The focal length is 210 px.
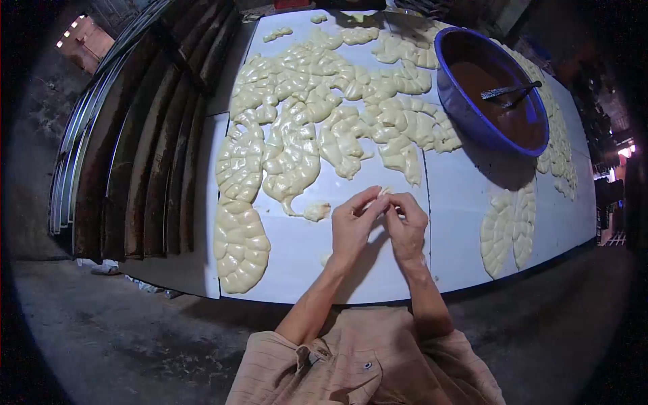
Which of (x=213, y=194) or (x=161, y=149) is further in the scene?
(x=213, y=194)

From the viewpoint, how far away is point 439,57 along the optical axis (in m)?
0.33

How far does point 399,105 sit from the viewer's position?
0.46 metres

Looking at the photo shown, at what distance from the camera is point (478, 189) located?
43.4cm

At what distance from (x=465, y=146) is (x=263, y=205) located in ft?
1.74

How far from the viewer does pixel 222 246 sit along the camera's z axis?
431mm

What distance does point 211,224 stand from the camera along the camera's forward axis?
44.3 centimetres

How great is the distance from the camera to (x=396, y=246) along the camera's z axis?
13.06 inches

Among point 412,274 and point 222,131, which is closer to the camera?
point 412,274

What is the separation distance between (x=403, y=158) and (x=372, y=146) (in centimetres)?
7.8

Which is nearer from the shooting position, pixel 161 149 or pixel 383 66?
pixel 161 149

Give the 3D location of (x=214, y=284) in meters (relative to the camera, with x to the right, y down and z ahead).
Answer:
(-0.266, 0.196, 0.426)

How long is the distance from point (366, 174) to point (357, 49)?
406 millimetres

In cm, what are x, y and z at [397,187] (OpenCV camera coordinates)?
(16.8, -3.8, 45.4)

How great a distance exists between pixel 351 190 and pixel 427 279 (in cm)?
24.5

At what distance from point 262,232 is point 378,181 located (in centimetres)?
28.3

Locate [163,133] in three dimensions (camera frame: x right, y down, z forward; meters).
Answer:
(-0.353, -0.153, 0.333)

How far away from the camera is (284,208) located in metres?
0.45

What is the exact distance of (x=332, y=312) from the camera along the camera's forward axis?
44.5cm

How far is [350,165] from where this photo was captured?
0.45 meters

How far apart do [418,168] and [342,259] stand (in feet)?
0.94
